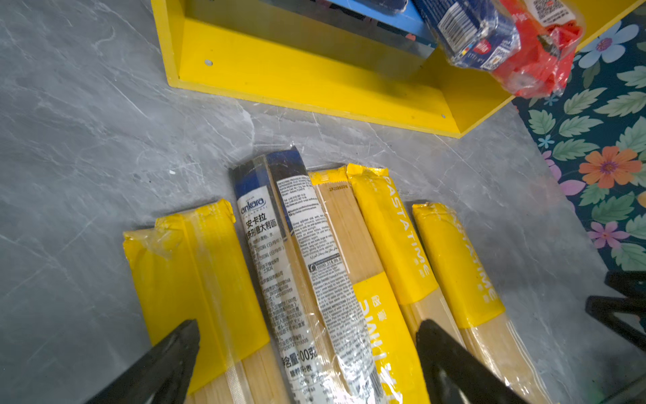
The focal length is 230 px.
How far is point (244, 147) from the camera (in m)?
0.275
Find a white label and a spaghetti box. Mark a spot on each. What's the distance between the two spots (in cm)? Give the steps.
White label: pixel (339, 307), depth ≈ 19.7 cm
Spaghetti box: pixel (474, 27), depth ≈ 20.0 cm
Gap across the image ≈ 26.1 cm
Depth gap = 20.0 - 19.7 = 0.3 cm
Total distance = √(gap across the image² + depth gap²) = √(26.1² + 0.3²) = 26.1 cm
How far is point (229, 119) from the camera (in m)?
0.283
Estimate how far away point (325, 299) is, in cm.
19.9
